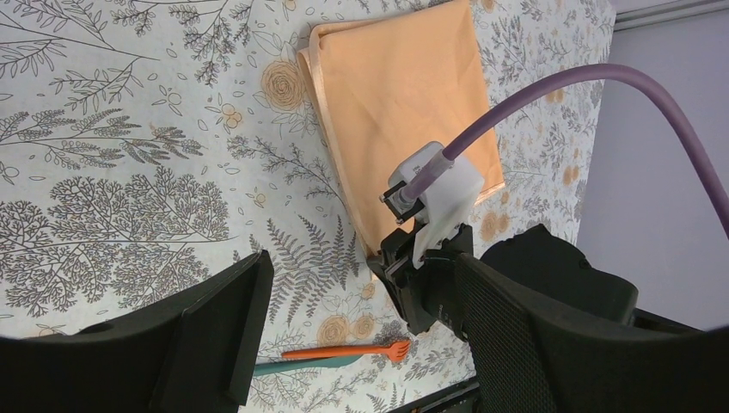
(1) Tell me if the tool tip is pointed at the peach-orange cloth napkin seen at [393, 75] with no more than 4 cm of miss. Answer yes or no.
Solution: no
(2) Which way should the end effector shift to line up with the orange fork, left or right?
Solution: right
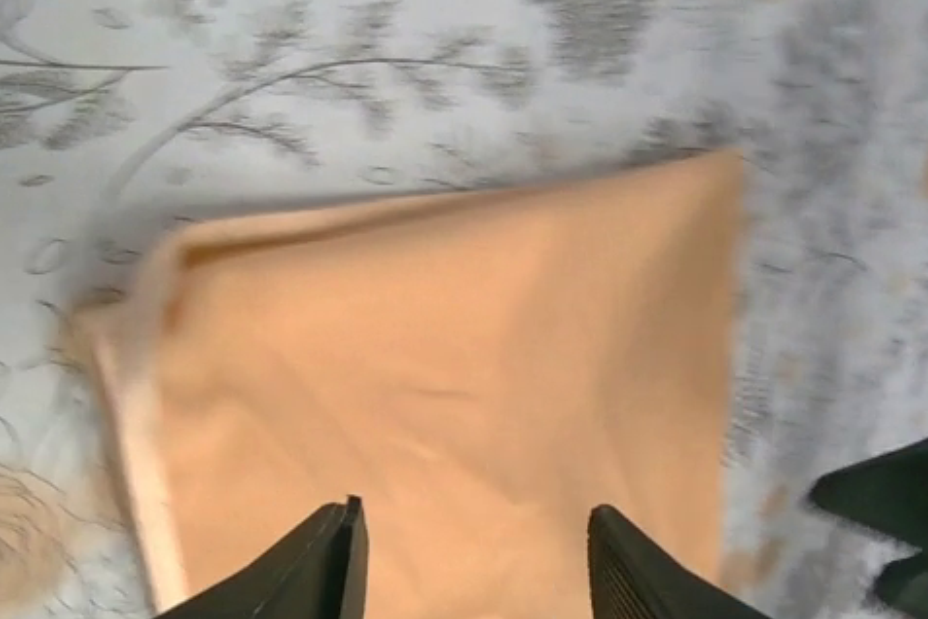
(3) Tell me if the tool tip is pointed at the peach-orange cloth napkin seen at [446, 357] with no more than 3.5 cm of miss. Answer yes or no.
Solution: no
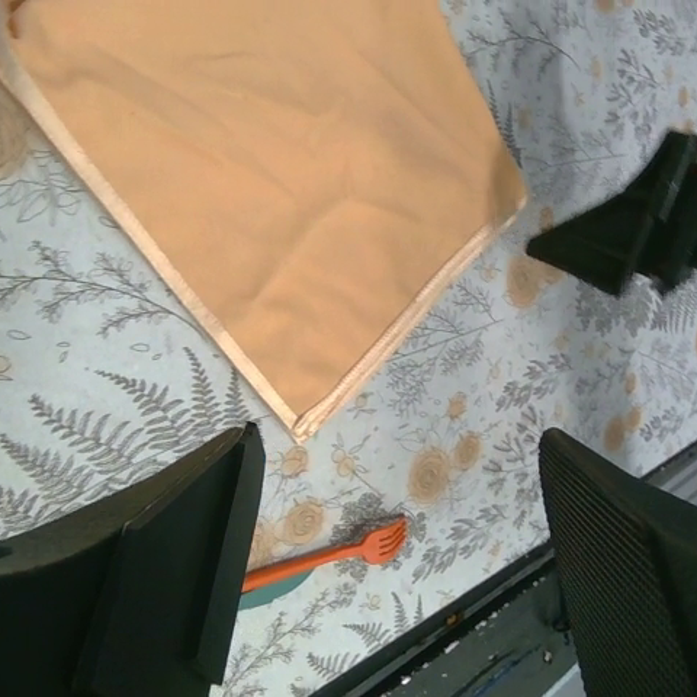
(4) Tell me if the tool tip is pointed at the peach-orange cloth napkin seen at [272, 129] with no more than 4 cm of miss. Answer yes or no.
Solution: no
